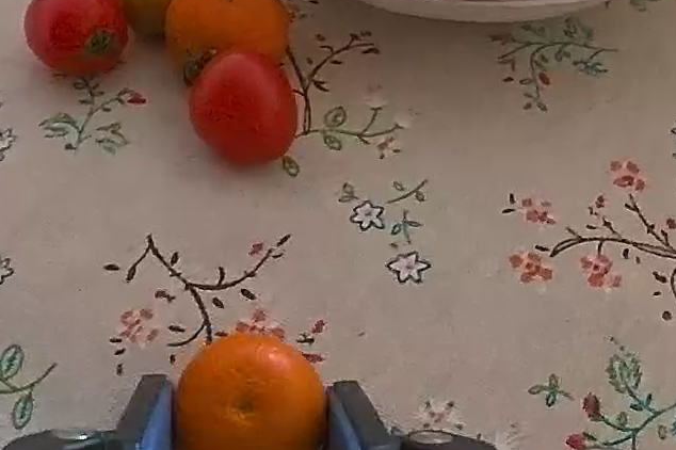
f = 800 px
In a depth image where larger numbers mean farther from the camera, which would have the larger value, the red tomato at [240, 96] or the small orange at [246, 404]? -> the red tomato
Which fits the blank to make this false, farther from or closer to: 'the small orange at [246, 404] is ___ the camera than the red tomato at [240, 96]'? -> farther from
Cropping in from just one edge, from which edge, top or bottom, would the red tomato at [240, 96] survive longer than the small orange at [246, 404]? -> bottom
